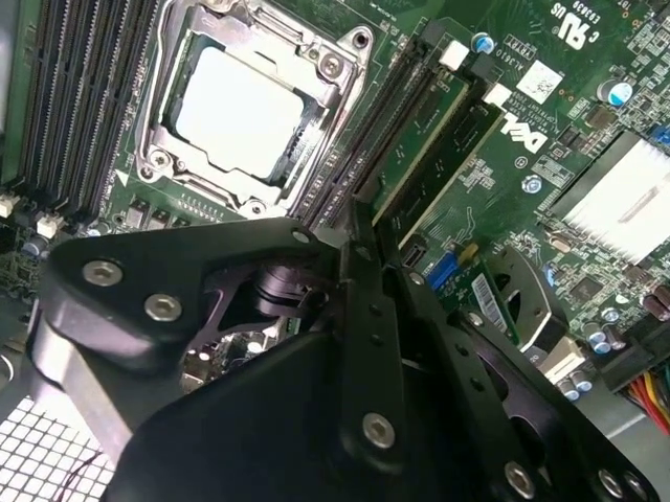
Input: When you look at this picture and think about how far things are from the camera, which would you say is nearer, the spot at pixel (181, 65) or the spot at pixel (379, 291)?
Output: spot at pixel (379, 291)
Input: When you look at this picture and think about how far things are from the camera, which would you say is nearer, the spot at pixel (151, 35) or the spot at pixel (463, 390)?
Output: spot at pixel (463, 390)
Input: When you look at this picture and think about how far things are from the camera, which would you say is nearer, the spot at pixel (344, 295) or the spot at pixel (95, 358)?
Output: spot at pixel (95, 358)
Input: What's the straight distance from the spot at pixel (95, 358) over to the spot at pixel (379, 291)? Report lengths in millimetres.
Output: 61
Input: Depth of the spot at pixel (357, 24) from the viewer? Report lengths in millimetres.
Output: 151
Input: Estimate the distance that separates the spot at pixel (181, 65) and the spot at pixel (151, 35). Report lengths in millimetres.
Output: 15
